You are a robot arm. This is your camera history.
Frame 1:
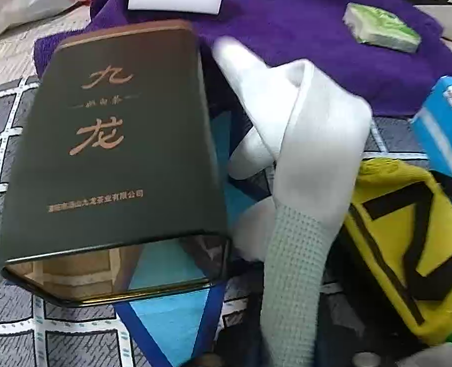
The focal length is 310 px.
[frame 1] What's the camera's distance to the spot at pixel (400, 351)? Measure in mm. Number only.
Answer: 112
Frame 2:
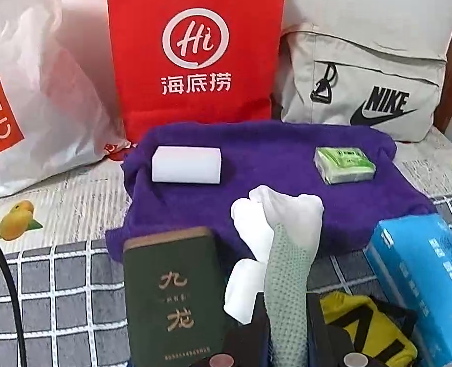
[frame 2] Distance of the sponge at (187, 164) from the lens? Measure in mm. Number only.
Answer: 356
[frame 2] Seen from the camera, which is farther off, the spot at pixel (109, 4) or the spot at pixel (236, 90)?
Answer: spot at pixel (236, 90)
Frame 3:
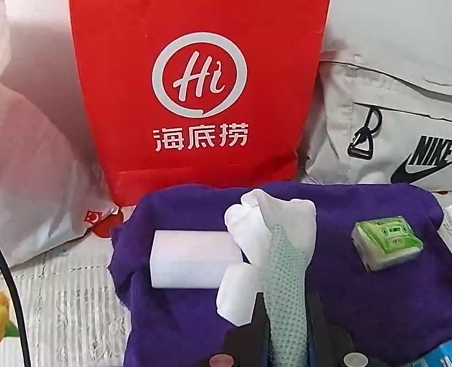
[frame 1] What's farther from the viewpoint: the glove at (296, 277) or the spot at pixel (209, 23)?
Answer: spot at pixel (209, 23)
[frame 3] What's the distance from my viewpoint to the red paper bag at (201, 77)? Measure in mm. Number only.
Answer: 266
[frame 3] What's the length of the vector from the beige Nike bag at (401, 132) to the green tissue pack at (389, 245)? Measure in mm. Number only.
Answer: 143
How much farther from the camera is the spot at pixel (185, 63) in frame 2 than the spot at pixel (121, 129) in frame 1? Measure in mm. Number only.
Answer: 291
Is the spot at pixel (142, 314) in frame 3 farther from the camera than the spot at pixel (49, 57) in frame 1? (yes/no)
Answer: Yes.
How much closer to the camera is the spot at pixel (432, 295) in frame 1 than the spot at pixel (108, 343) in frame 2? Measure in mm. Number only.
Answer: 122
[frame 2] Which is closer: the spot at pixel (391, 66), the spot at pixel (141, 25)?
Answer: spot at pixel (141, 25)
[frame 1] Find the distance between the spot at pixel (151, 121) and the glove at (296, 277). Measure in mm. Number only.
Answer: 69
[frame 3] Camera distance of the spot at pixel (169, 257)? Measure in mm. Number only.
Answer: 260
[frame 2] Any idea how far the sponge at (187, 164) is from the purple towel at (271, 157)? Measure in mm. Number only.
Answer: 127
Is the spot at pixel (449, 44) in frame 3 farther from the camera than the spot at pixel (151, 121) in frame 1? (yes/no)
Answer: Yes.
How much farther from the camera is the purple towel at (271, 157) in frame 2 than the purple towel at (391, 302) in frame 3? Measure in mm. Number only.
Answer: 163
